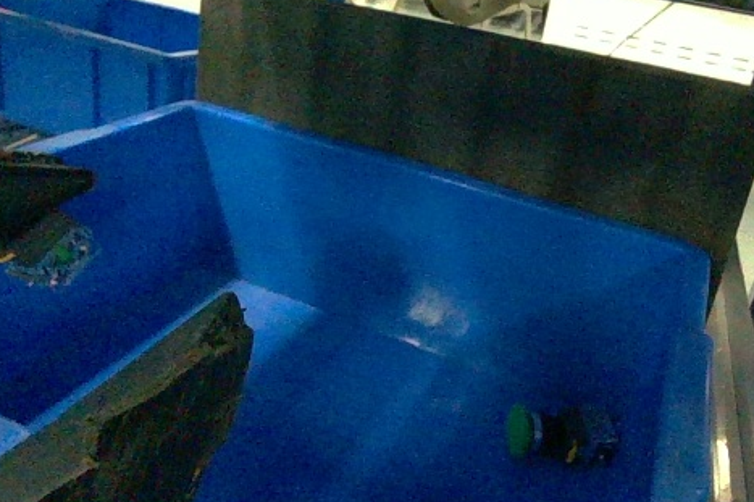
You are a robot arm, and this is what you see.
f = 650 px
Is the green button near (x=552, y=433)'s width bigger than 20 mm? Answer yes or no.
yes
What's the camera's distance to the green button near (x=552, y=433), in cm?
about 47.1 cm
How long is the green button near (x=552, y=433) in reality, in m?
about 0.080 m
